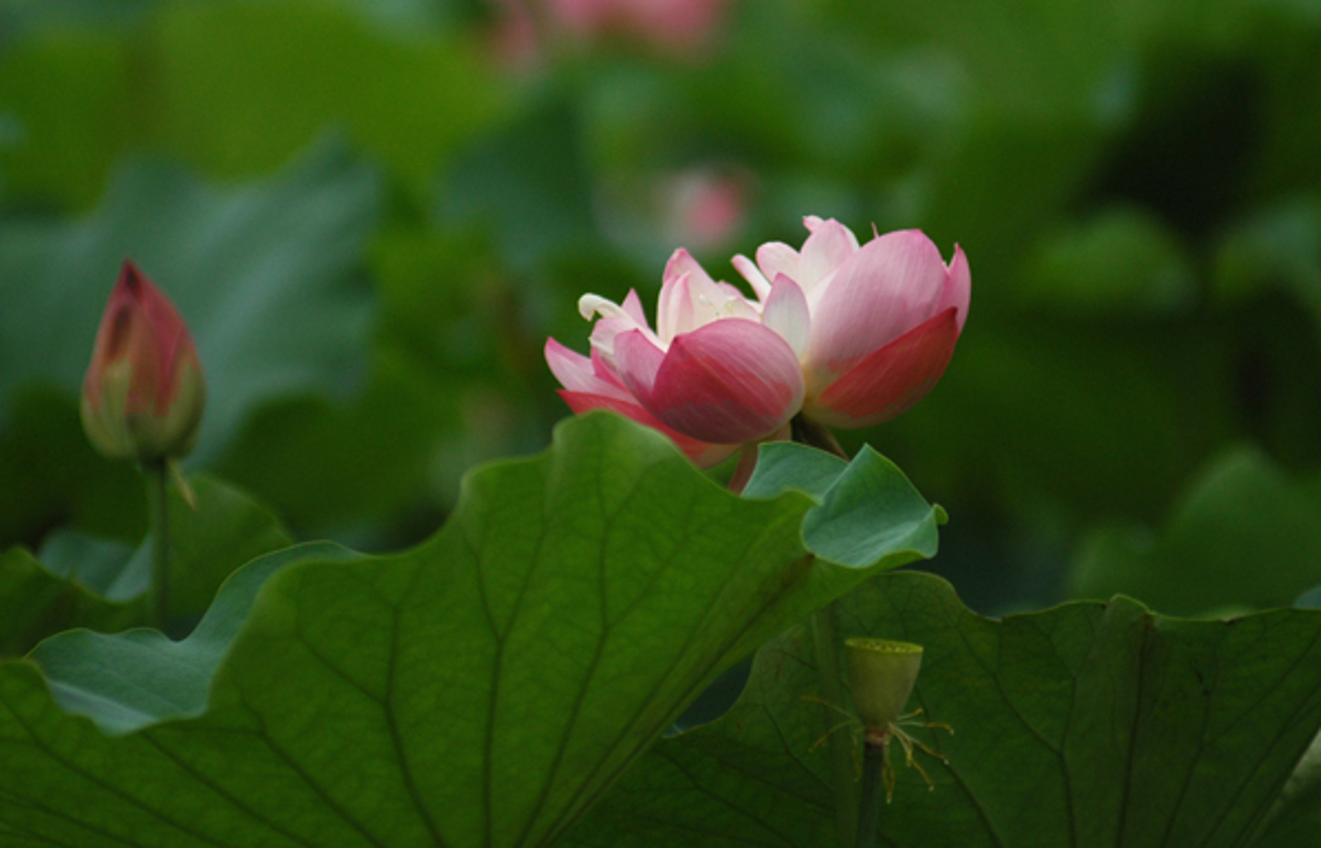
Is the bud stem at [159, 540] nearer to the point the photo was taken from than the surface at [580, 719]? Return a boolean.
false
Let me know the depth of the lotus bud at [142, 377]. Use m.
1.011m
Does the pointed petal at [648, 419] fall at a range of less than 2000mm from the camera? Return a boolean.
true
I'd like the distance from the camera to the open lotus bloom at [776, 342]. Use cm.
82.8cm
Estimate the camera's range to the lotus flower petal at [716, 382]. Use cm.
82.8cm
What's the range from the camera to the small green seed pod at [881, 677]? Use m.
0.790m
